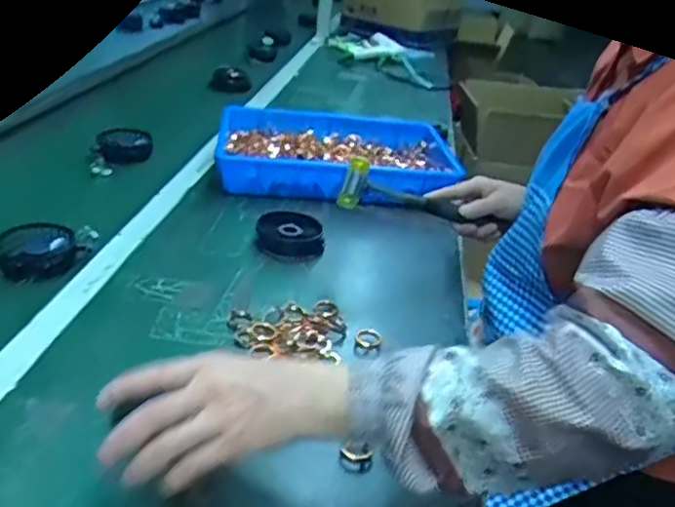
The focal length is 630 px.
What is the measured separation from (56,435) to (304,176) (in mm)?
494

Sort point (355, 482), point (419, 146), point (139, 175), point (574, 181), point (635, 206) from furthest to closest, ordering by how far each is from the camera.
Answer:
point (419, 146)
point (139, 175)
point (574, 181)
point (355, 482)
point (635, 206)

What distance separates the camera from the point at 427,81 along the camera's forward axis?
1593 millimetres

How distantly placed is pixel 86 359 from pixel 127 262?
0.576 ft

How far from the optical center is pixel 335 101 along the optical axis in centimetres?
139.7

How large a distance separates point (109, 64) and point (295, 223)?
102.4 cm

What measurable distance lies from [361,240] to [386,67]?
3.163 ft

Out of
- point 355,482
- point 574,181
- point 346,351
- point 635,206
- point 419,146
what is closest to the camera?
point 635,206

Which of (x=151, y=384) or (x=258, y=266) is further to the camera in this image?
(x=258, y=266)

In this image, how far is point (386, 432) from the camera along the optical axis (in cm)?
41.1

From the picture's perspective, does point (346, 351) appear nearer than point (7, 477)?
No

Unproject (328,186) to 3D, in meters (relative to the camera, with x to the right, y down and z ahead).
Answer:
(-0.013, -0.094, 0.891)

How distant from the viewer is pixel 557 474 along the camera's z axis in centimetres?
42.3

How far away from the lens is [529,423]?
0.398 metres

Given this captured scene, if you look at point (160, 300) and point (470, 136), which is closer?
point (160, 300)

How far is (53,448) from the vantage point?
1.566ft

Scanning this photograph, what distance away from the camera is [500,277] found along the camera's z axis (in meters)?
0.689

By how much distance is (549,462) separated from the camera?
41.2 cm

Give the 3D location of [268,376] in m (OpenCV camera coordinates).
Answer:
(-0.049, 0.088, 0.448)

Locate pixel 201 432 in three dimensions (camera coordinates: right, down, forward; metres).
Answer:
(-0.090, 0.119, 0.419)

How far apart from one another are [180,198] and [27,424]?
44.8 centimetres

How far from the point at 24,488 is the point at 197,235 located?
0.399m

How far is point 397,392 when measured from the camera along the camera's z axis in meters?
0.414
